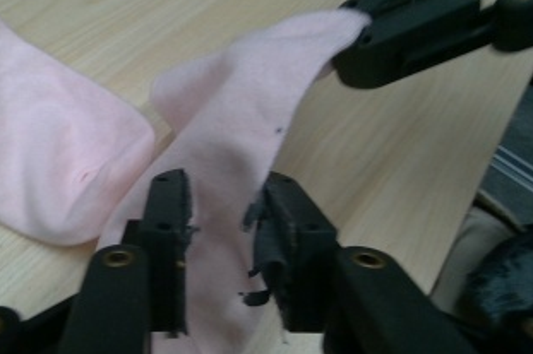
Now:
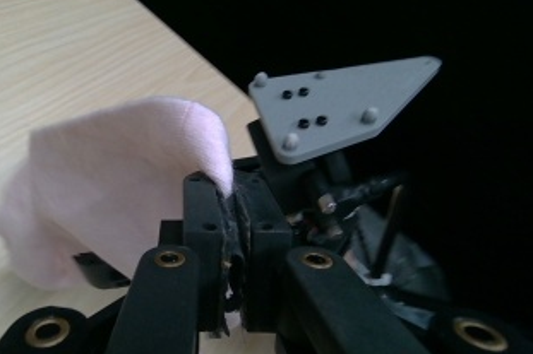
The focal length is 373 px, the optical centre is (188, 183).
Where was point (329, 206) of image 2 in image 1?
moved
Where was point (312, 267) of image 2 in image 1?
on the gripper
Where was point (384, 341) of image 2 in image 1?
on the gripper
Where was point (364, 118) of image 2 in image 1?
moved
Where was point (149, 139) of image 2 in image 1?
moved
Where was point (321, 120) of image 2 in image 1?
moved
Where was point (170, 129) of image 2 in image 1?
moved
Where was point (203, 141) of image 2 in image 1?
moved
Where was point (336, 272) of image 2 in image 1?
on the gripper
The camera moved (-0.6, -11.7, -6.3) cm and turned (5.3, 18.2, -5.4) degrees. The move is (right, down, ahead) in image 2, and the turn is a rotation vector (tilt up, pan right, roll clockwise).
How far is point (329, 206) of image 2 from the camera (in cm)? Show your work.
Match in image 1: it moved, so can't triangulate
Estimated depth ~ 15.9 cm
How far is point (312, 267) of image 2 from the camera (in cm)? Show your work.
Match in image 1: it moves with the camera, so can't triangulate
Estimated depth ~ 6.8 cm
